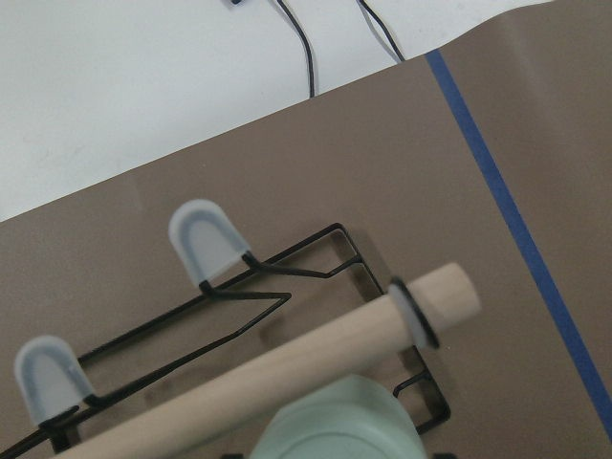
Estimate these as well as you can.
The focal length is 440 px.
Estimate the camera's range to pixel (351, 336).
The camera is 10.9 cm from pixel (351, 336).
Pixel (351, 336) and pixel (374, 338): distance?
Straight line: 0.6 cm.
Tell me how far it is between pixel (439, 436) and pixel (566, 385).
8.0 cm or so.
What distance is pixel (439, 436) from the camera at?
Roughly 26.3 cm from the viewpoint.
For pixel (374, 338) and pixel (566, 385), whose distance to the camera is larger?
Pixel (566, 385), by depth.
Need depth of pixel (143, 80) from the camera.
Estimated at 46.1 cm.
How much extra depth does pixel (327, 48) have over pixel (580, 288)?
17.3 cm behind.
